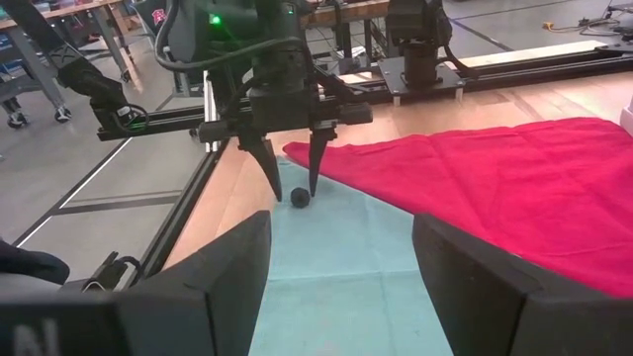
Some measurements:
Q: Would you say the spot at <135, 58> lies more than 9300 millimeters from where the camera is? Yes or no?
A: no
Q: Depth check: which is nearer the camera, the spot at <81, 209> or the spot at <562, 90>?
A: the spot at <562, 90>
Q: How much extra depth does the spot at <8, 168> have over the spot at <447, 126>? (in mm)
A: 2362 millimeters
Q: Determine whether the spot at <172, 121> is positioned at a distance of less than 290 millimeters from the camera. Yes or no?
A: no
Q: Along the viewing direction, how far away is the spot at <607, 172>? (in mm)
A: 334 millimeters
